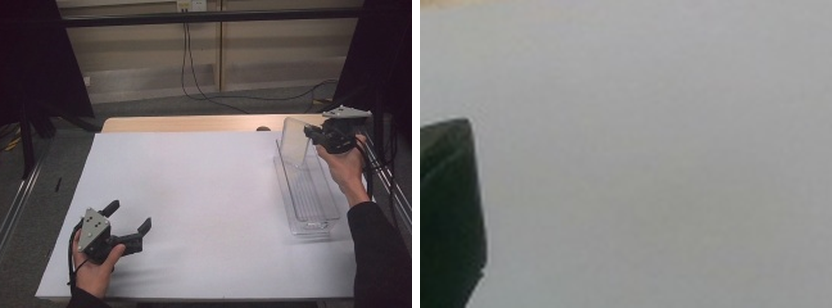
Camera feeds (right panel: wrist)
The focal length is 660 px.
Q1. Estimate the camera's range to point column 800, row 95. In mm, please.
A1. 306 millimeters

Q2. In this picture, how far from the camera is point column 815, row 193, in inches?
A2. 9.8 inches

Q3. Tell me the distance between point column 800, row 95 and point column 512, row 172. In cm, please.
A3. 13.5 centimeters

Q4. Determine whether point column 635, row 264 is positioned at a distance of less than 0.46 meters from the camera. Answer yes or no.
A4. yes

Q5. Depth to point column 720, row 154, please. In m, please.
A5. 0.272 meters

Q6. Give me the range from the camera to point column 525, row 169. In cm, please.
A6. 27.3 centimeters

